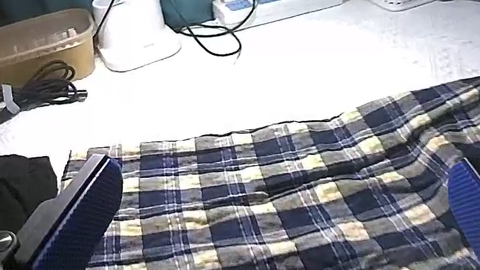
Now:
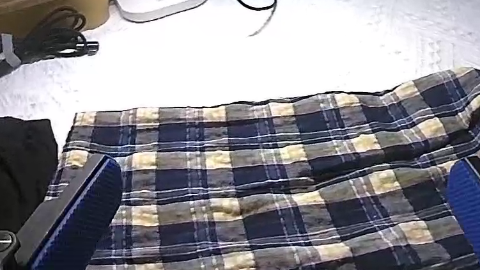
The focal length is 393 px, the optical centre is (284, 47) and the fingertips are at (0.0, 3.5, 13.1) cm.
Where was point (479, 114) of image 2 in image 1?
[417, 133]
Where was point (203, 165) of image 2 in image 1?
[177, 186]
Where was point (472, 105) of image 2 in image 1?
[412, 124]
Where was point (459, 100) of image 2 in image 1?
[398, 118]
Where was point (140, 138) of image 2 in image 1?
[125, 168]
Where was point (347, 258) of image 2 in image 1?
[292, 252]
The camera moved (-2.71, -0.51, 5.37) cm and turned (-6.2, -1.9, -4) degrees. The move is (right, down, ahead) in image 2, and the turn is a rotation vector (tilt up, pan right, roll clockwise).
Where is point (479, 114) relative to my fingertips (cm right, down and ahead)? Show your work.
In image 1: (417, 133)
Lens distortion: too large to triangulate
Depth ≈ 25.1 cm
Right of the camera ≈ 13.8 cm
Down from the camera ≈ 4.7 cm
From the fingertips = (right, down, depth) − fingertips = (13.8, 4.7, 25.1) − (0.0, 3.5, 13.1) = (13.8, 1.2, 12.0) cm
If I closed now, would that point be between the fingertips? no
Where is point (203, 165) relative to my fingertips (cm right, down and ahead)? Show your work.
In image 1: (177, 186)
Lens distortion: too large to triangulate
Depth ≈ 24.1 cm
Right of the camera ≈ -5.2 cm
Down from the camera ≈ 7.6 cm
From the fingertips = (right, down, depth) − fingertips = (-5.2, 7.6, 24.1) − (0.0, 3.5, 13.1) = (-5.2, 4.1, 11.0) cm
If I closed now, would that point be between the fingertips? no
